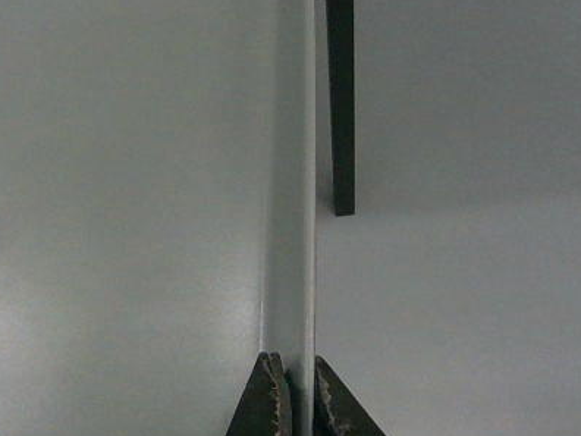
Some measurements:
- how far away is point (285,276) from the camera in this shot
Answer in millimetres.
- 111mm
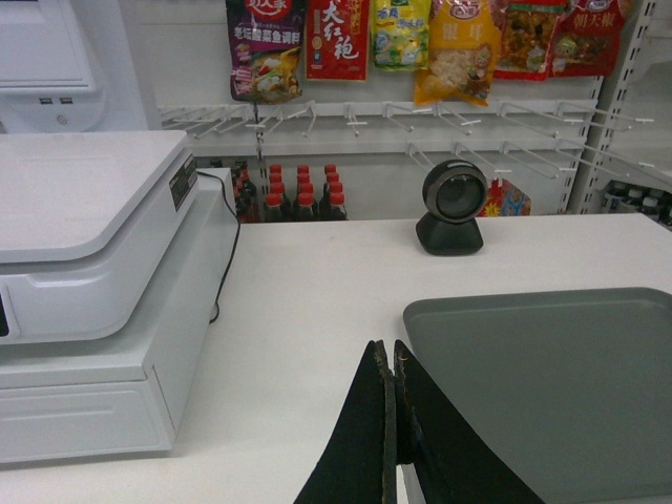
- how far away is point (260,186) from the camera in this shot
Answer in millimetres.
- 1128mm
